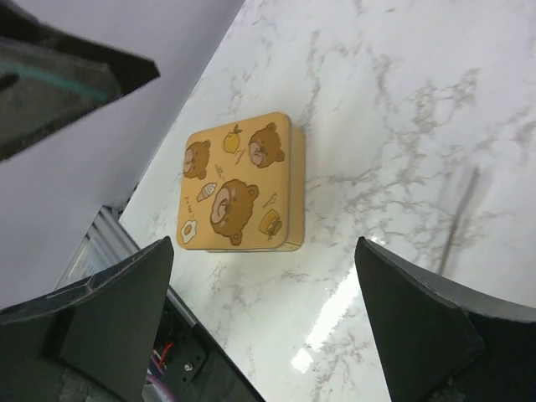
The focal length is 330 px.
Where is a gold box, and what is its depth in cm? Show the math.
Location: (243, 188)
Edges: (240, 121), (240, 250)
Span in pixels = 250 - 121 = 129 px
True span: about 18.2 cm
Depth = focal length * true span / span in pixels = 330 * 18.2 / 129 = 46.6 cm
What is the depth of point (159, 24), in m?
0.591
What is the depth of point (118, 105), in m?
0.616
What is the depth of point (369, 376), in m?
0.363
